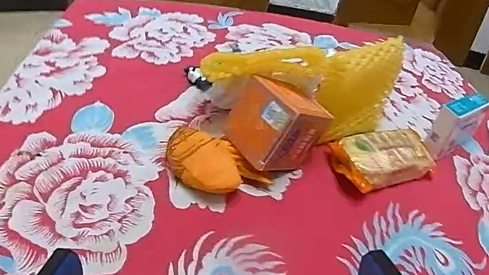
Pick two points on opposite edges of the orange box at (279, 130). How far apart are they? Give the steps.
True size ≈ 5.5 cm
Edges: (236, 104), (309, 149)
Size in pixels = √((309 − 236)² + (149 − 104)²) = 86 px
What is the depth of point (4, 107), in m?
0.258
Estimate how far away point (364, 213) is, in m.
0.233
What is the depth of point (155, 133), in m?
0.260
